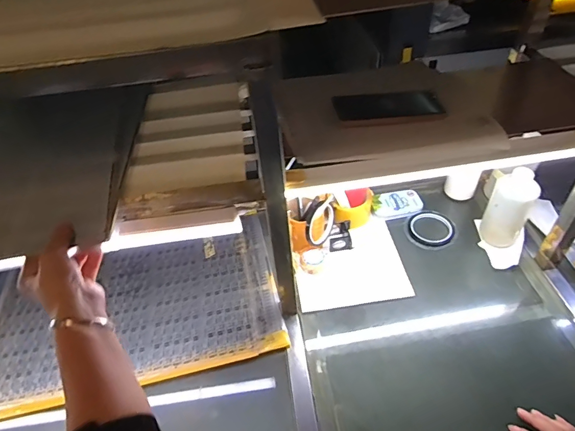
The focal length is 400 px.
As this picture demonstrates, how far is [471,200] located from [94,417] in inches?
34.61

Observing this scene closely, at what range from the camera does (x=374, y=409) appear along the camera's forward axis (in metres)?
0.63

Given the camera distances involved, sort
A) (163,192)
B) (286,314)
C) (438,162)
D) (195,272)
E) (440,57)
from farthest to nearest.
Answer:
(440,57), (195,272), (286,314), (438,162), (163,192)

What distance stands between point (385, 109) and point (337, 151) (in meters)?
0.11

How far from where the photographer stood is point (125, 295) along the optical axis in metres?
0.81

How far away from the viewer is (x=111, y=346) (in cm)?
39.6

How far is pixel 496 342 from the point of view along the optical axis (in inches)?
27.65

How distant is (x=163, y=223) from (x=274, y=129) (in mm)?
199

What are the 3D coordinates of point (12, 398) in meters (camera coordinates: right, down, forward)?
(-0.462, 0.307, 0.675)

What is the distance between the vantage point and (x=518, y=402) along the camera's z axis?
62.9 cm

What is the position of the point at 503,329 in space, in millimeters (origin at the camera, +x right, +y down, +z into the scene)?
(386, 203, 717)

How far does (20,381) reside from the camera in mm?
694

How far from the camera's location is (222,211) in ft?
1.76

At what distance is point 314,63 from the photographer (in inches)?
82.96

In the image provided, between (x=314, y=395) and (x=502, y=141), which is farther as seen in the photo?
(x=314, y=395)

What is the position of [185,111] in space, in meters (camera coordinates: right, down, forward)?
(-0.170, -0.173, 0.666)

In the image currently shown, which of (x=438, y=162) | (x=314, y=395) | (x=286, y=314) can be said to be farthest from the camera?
(x=286, y=314)

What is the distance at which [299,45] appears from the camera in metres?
2.04

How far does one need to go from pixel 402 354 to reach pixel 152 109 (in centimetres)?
59.2

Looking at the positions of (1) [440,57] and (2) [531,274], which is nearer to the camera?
(2) [531,274]

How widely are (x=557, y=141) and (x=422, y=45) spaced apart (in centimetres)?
132.8

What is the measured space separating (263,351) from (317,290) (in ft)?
0.54

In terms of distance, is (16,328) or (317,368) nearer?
(317,368)
